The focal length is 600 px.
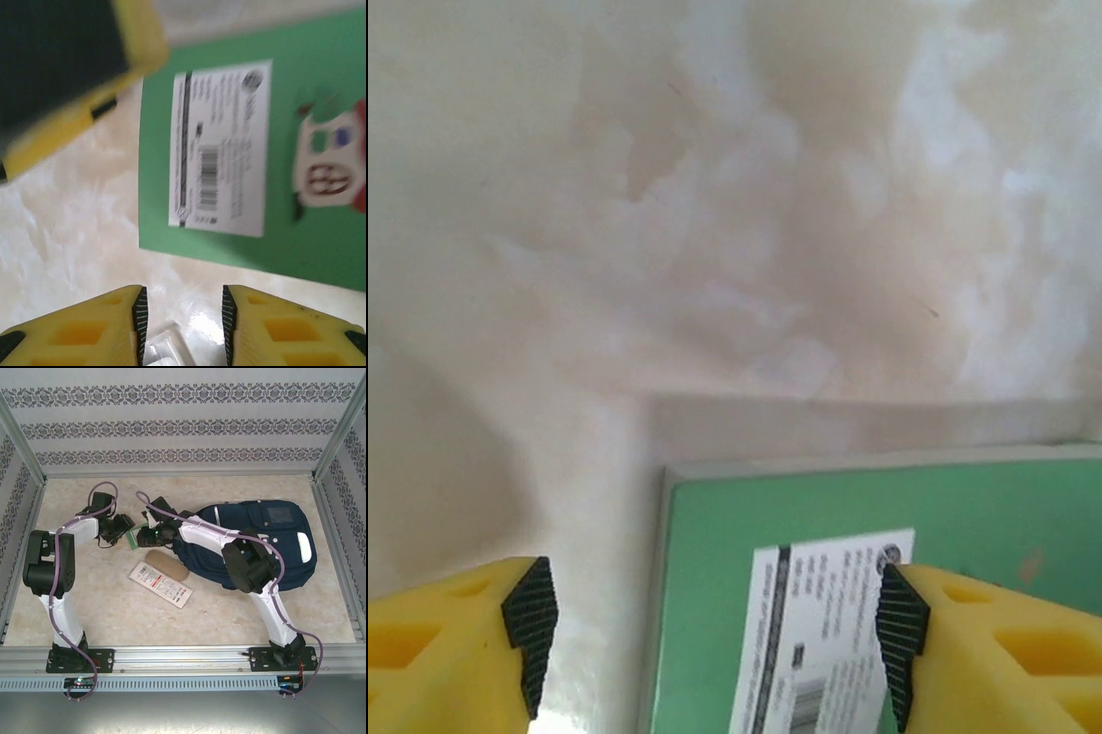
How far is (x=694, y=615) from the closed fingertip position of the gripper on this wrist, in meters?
0.01

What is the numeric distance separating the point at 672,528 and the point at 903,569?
3.7cm

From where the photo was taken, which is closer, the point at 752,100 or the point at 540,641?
the point at 540,641

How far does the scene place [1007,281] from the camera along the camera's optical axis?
152 millimetres

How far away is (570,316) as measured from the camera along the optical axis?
0.10 m

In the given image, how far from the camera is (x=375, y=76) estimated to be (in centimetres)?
7.8

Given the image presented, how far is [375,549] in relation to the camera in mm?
89

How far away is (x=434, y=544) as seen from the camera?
94mm

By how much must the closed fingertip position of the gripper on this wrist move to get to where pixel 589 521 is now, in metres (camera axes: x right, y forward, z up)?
(-0.024, 0.013, 0.007)

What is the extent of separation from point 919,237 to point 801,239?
0.03 m

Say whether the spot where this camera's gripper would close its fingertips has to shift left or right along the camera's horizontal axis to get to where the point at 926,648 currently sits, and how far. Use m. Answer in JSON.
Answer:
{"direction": "right", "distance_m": 0.027}

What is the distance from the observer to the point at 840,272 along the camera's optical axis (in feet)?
0.41

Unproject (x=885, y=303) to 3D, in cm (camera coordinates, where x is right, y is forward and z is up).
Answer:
(3.3, 13.3, 1.4)

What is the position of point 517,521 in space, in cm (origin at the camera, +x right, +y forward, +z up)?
(-3.7, 10.0, -2.6)

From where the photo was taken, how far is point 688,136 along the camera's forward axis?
0.337 feet

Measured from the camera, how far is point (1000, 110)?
0.14 meters

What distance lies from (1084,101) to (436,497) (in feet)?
0.56

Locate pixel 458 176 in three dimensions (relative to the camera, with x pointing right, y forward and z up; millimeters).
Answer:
(-40, 86, 28)

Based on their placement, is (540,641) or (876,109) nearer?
(540,641)

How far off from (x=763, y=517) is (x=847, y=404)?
1.43 inches

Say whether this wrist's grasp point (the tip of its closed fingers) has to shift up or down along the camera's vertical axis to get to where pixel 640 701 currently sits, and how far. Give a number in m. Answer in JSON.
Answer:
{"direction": "down", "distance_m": 0.032}

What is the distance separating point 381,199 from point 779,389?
7.6 cm

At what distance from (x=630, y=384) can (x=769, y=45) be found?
0.07 metres

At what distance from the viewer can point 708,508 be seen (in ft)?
0.34

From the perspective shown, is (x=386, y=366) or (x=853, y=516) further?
(x=853, y=516)
